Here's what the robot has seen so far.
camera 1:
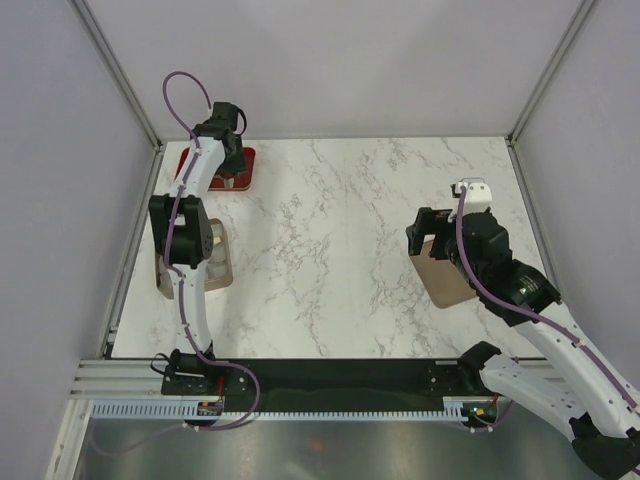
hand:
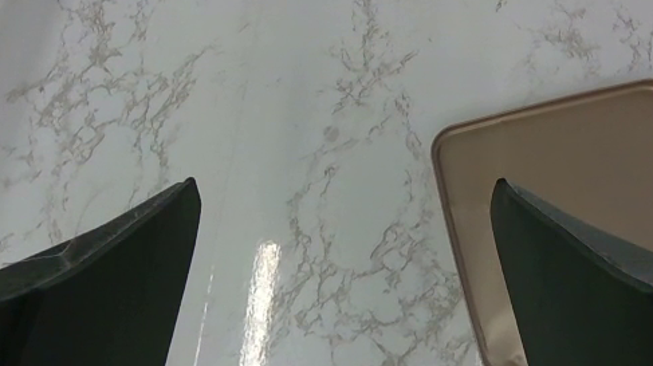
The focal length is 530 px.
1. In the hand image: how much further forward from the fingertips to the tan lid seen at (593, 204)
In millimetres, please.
115 mm
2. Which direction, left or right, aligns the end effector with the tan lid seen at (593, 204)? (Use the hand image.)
right
